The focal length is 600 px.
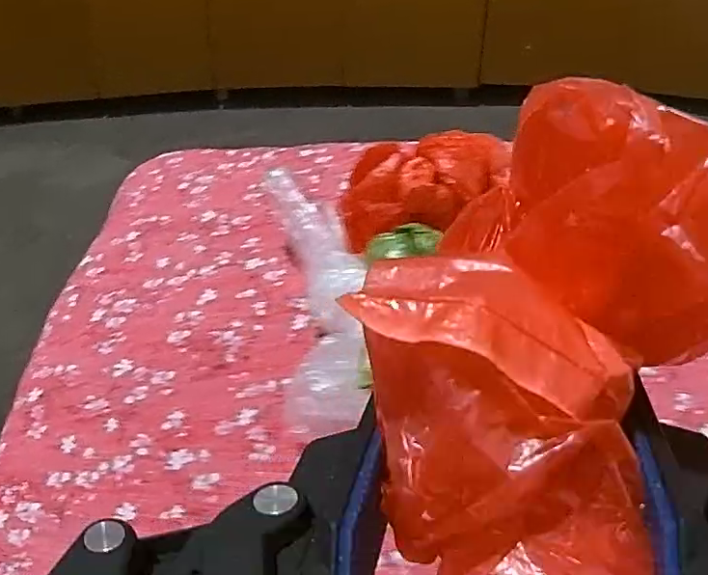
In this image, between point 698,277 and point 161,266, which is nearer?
point 698,277

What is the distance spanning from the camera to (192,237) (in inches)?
15.85

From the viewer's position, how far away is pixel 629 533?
0.268ft

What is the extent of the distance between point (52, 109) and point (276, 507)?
80.07 inches

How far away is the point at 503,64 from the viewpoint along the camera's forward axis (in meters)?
1.55

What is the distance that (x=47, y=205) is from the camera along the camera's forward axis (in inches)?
53.68

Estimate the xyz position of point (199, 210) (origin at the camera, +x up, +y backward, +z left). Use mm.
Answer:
(53, -427, 116)

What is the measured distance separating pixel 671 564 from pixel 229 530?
0.06m

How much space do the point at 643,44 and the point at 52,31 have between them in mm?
1753

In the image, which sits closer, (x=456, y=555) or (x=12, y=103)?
(x=456, y=555)

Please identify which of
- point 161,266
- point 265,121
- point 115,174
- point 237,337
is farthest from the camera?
point 265,121

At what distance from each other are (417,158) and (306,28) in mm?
1308

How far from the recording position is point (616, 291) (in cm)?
8.5

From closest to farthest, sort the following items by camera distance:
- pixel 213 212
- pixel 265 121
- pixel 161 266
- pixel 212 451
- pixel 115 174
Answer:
1. pixel 212 451
2. pixel 161 266
3. pixel 213 212
4. pixel 115 174
5. pixel 265 121

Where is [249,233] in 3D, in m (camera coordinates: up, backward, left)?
(0.035, -0.403, 0.072)

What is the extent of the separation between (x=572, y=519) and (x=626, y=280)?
3.9cm

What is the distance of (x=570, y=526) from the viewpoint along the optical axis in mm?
84

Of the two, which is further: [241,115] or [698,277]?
[241,115]

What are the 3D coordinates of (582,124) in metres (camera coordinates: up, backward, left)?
(0.025, -0.084, -0.035)

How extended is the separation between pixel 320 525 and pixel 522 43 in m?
1.65

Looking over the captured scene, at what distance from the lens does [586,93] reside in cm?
8.5

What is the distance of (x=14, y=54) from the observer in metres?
1.52

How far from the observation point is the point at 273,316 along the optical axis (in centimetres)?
34.3
